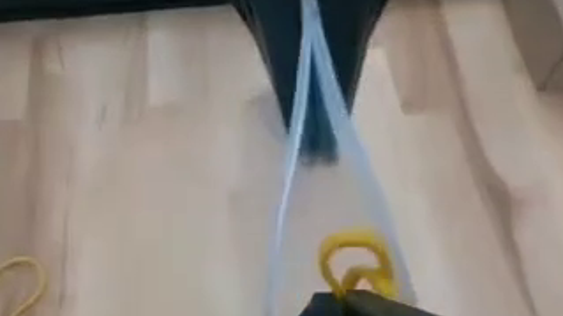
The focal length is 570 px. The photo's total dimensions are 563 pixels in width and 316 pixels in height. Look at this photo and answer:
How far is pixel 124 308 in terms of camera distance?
32.8 centimetres

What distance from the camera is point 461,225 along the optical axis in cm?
36.2

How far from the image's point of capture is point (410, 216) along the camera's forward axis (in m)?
0.365

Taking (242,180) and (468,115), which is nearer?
(242,180)

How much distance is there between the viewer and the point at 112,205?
365mm

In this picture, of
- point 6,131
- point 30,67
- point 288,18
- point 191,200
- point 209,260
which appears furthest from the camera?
point 30,67

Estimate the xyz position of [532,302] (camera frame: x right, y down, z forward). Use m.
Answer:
(0.150, 0.087, 0.333)

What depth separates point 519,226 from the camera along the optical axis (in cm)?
36.2

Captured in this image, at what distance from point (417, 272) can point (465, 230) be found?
4.5 centimetres

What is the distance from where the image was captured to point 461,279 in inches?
13.43

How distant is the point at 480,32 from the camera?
455mm

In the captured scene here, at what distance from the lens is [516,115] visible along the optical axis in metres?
0.411

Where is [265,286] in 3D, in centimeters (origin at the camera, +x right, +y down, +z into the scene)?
(-0.9, 7.7, 33.6)

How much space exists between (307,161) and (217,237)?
239 millimetres

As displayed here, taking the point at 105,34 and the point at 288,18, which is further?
the point at 105,34

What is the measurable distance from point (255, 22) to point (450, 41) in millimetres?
353

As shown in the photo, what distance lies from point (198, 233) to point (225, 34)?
16.9 cm

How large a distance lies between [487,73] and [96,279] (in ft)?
1.023

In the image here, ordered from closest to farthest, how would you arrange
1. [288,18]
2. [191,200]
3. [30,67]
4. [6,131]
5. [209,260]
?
[288,18] < [209,260] < [191,200] < [6,131] < [30,67]

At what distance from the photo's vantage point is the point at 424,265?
13.62 inches

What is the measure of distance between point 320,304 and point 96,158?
0.318 m

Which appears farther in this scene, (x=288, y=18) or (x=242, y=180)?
(x=242, y=180)

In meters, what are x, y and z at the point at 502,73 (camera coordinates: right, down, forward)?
(0.165, -0.062, 0.432)
